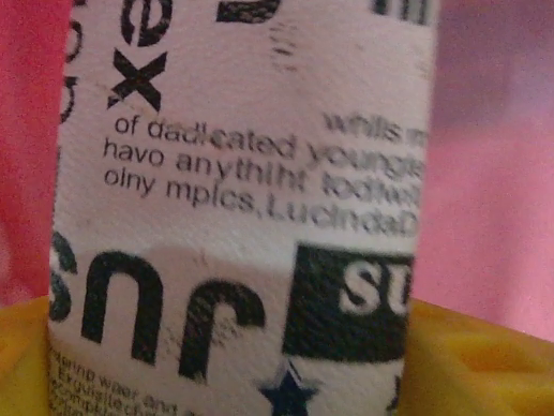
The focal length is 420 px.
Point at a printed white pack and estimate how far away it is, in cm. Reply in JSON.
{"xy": [242, 169], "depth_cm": 6.1}
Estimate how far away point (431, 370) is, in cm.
6.5
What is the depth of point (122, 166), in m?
0.067
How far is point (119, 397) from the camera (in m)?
0.065
